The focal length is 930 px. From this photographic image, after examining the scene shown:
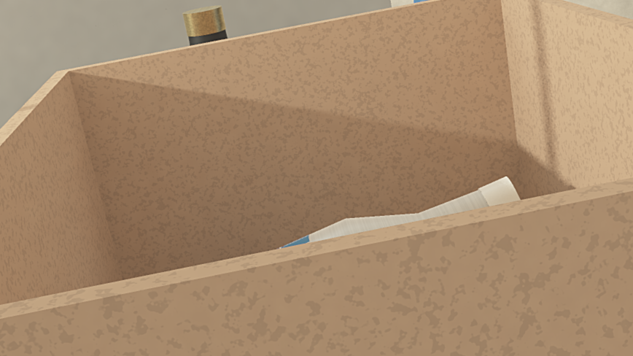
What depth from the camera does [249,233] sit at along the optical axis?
633 millimetres

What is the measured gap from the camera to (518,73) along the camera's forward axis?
0.598 m

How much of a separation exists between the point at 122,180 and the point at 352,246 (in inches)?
16.30

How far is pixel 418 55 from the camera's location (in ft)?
2.000

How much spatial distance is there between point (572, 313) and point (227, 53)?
40.0cm

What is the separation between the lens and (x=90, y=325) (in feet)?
0.726

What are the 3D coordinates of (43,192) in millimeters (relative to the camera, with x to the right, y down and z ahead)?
(-137, 7, 466)

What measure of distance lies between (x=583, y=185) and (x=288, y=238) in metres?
0.210

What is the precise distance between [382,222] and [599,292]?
0.289m

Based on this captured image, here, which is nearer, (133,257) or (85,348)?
(85,348)

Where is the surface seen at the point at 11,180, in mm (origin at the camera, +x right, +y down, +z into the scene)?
(-136, 1, 413)

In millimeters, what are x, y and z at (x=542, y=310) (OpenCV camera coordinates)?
(57, 33, 232)

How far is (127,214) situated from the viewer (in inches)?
24.41

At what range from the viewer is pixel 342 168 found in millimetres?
626

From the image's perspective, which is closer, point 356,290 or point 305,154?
point 356,290

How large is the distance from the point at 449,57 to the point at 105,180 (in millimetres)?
241

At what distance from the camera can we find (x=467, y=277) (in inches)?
8.96

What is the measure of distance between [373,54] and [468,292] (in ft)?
1.289

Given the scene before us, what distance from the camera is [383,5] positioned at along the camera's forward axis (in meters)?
1.092

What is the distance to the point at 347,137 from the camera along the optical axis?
62.0 centimetres

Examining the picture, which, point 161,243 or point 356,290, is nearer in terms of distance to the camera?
point 356,290
